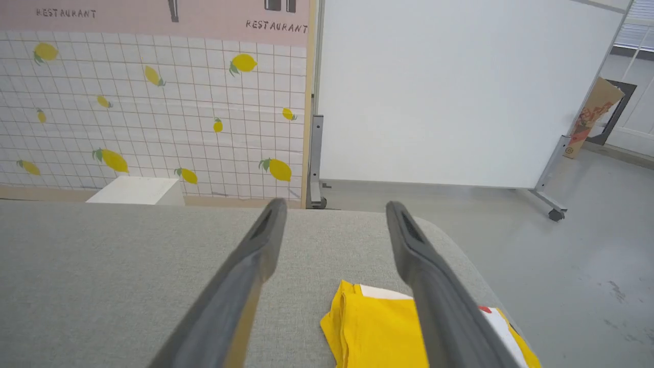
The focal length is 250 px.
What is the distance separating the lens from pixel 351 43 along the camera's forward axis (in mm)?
888

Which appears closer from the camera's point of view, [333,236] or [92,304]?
[92,304]

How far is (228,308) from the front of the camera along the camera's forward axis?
0.06 meters

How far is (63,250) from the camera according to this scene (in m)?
0.32

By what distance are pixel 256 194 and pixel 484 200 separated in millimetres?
1146

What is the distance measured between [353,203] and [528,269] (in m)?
0.71

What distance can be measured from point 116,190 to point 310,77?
2.470ft

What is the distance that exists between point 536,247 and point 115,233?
135.6cm

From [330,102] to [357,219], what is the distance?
64.1 centimetres

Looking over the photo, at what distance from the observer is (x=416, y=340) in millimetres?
249

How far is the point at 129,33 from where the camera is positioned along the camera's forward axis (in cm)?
68.8

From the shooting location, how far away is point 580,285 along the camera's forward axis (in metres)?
0.85

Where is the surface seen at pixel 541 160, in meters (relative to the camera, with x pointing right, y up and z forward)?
(1.034, 0.112, 1.188)

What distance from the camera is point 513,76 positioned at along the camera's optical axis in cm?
98.2

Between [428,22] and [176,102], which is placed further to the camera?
[428,22]

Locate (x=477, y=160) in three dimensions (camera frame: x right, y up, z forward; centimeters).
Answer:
(70.3, 10.7, 116.8)

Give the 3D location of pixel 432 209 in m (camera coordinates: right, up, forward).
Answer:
(0.502, -0.124, 1.201)

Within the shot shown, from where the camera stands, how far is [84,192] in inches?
36.69

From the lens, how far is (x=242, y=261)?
0.07 meters

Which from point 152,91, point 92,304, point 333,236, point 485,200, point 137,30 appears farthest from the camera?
point 485,200

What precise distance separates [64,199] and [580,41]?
211.3 centimetres

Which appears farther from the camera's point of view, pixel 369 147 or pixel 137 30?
pixel 369 147

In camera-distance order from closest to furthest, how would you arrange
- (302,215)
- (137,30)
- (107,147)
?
(302,215) → (137,30) → (107,147)
